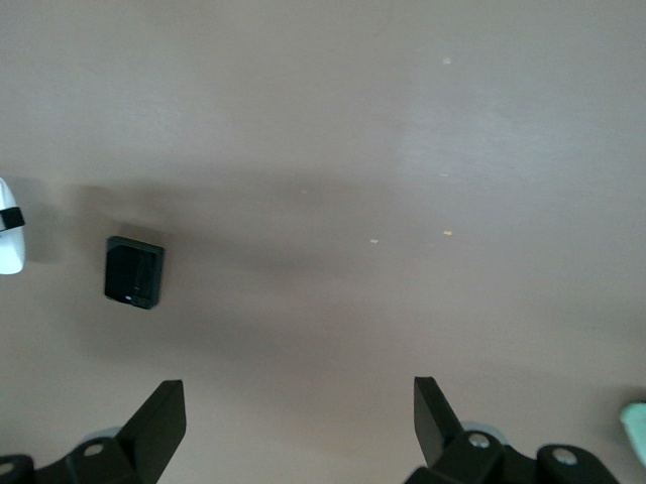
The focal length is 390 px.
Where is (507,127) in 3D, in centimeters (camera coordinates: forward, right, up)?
(40.0, 18.7, 12.0)

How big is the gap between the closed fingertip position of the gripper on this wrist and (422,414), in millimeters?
53

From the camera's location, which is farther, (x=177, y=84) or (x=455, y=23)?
(x=177, y=84)

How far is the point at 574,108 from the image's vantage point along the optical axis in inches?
15.20

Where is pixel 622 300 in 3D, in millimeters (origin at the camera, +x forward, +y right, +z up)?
(414, 318, -62)

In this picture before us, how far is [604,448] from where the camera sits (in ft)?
1.470

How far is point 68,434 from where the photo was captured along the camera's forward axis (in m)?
0.586

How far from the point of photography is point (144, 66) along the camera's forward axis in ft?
1.491

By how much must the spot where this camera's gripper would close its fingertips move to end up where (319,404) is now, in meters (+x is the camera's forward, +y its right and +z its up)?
(0.338, 0.003, -0.148)

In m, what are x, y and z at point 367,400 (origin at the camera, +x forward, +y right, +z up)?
(0.489, 0.053, -0.198)

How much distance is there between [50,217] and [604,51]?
66.8 centimetres

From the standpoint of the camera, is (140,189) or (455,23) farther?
(140,189)

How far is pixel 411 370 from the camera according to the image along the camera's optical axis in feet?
1.546

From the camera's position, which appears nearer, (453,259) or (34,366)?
(453,259)

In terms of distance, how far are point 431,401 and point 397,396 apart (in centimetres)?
38.3

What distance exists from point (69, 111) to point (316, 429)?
0.512m

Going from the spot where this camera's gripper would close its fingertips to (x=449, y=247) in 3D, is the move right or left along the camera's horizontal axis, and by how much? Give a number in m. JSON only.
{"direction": "right", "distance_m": 0.149}

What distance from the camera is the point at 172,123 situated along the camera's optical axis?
463mm

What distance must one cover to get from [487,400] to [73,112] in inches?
24.28

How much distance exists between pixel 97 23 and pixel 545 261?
1.898 ft

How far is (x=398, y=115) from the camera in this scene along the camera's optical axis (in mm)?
416

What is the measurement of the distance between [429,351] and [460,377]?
0.160ft

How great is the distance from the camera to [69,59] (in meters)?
0.469

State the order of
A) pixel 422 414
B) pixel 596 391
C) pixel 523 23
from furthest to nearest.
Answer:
pixel 596 391
pixel 523 23
pixel 422 414

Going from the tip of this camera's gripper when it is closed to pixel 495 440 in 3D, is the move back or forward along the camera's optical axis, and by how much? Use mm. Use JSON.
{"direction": "back", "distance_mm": 59}

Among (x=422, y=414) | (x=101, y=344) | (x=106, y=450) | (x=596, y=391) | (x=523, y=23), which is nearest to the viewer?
(x=106, y=450)

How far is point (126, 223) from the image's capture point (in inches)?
19.66
